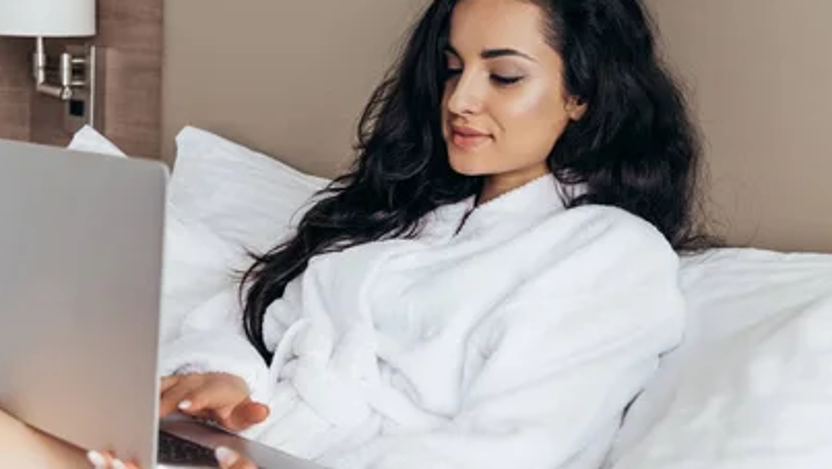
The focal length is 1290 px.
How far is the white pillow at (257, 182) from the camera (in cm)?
207.6
